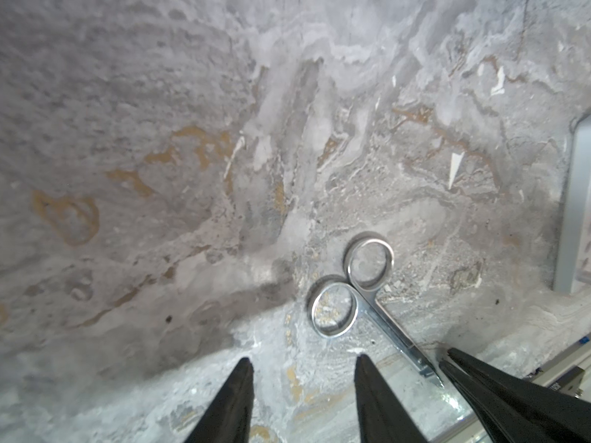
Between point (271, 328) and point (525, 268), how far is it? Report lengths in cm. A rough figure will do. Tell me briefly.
The direct distance between point (525, 268) and point (271, 328) works out to 23 cm.

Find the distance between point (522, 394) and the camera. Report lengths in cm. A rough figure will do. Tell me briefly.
The estimated depth of point (522, 394) from the camera is 14 cm.

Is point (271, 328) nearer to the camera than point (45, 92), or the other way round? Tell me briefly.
Of point (45, 92) and point (271, 328), nearest the camera position is point (45, 92).

